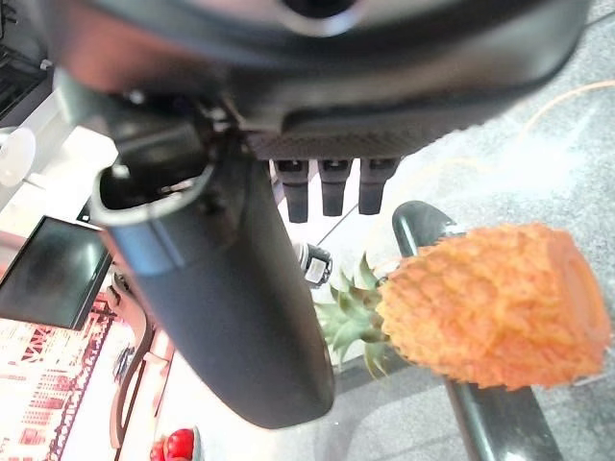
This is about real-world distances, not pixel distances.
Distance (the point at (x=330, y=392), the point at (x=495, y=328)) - 3 in
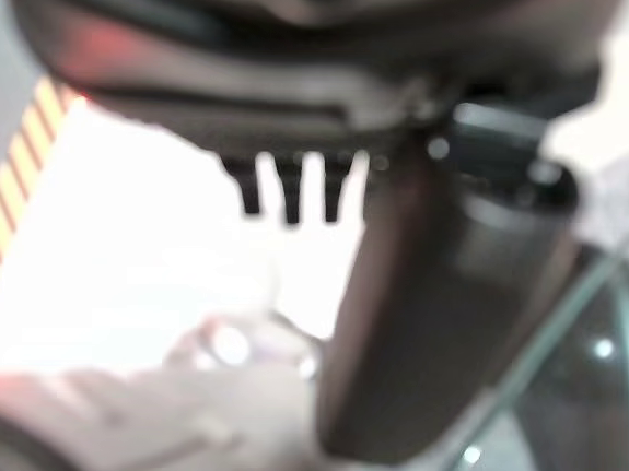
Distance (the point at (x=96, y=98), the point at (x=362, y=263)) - 2 in
